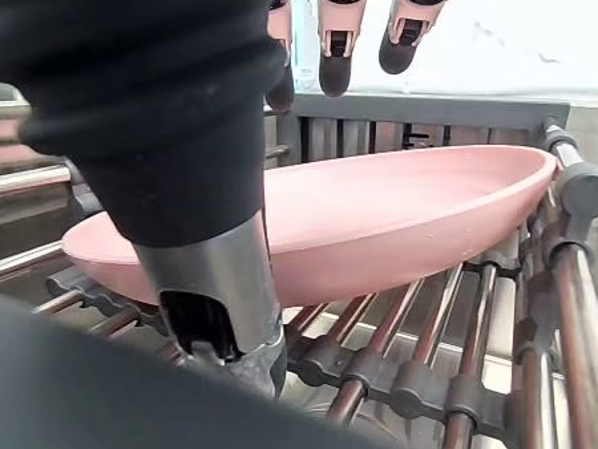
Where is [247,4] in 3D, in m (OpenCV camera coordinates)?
(-0.006, -0.025, 0.048)

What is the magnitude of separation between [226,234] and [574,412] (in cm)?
4.5

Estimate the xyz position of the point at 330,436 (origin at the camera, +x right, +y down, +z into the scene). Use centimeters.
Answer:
(0.3, 2.2, 3.9)

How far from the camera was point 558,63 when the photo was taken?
1.321 feet

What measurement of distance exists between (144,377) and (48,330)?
13mm

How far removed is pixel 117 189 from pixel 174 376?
0.023 m

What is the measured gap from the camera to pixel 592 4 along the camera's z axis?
387 millimetres

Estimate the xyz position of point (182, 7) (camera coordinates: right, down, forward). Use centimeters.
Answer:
(-1.2, -2.3, 4.4)

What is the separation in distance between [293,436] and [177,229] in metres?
0.025

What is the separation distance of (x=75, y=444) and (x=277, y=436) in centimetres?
1.9

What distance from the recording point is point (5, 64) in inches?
1.77

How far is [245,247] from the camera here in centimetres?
4.6

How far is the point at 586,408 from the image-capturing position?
44 millimetres

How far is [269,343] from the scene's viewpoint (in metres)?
0.055

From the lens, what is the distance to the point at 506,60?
42.3cm

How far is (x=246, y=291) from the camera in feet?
0.156

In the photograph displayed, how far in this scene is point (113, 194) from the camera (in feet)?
0.150
